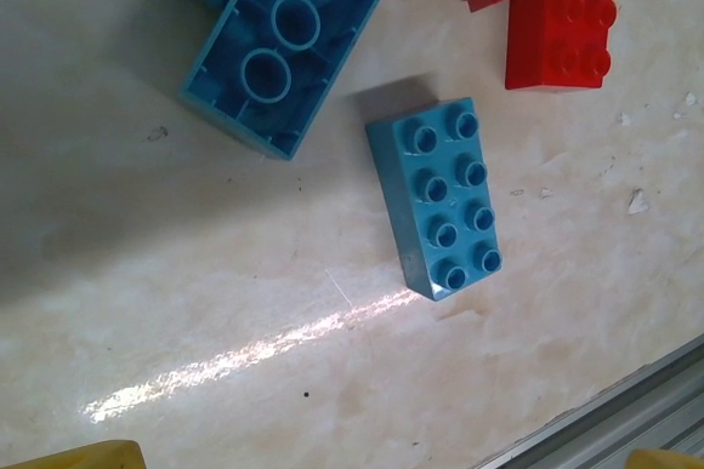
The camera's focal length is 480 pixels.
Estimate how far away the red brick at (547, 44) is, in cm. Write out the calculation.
Physical span ≈ 3.6 cm
Edge pixels: (507, 44), (607, 44)
Span in pixels = 607 - 507 = 100 px
Depth = focal length × physical span / span in pixels = 480 × 3.6 / 100 = 17.3 cm
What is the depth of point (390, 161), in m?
0.157
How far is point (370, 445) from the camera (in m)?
0.200
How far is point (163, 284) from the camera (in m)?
0.145
